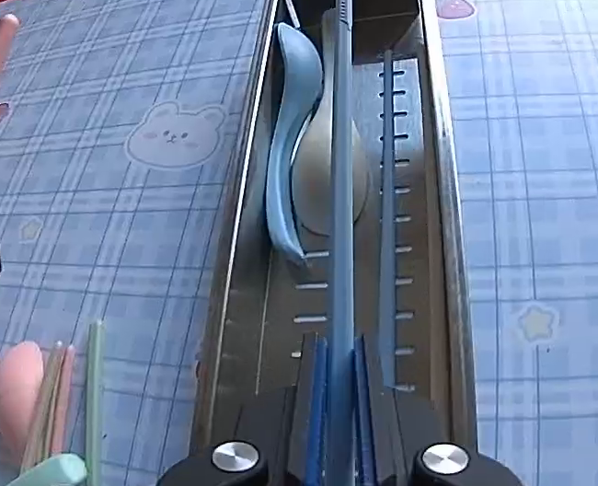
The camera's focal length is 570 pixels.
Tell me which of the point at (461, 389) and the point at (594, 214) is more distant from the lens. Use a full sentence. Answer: Between the point at (461, 389) and the point at (594, 214), the object deeper in the scene is the point at (594, 214).
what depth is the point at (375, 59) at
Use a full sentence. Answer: The camera's distance to the point at (375, 59) comes out to 31.8 cm.
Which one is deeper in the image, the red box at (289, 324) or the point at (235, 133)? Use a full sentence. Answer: I don't see any red box in this image.
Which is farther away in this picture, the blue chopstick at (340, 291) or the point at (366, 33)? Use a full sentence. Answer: Of the blue chopstick at (340, 291) and the point at (366, 33), the one with the larger depth is the point at (366, 33).
